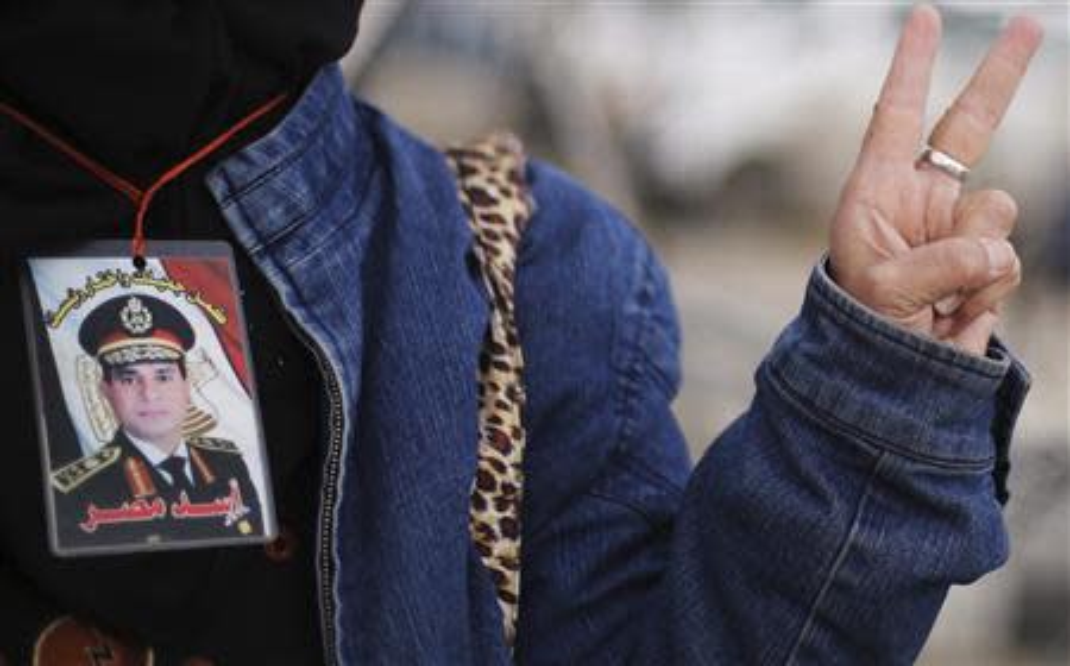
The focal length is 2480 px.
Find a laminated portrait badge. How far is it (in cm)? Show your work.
Position in the image: (146, 400)
Edge pixels: (112, 243), (174, 548)
Size in pixels = √((174 − 112)² + (548 − 243)²) = 311 px
Real size ≈ 13.0 cm
Depth = focal length × real size / size in pixels = 2480 × 13.0 / 311 = 103.7 cm
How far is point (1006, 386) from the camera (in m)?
1.081
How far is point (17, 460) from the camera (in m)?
1.030
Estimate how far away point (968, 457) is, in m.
1.053
